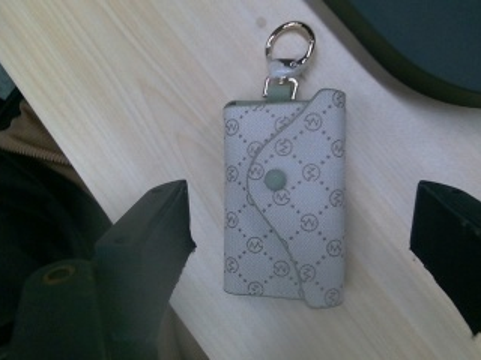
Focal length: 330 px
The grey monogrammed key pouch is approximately six centimetres in width.
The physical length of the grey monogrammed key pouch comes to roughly ten centimetres.
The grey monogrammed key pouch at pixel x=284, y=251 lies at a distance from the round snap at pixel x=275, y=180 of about four centimetres.
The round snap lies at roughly sixteen centimetres from the camera.
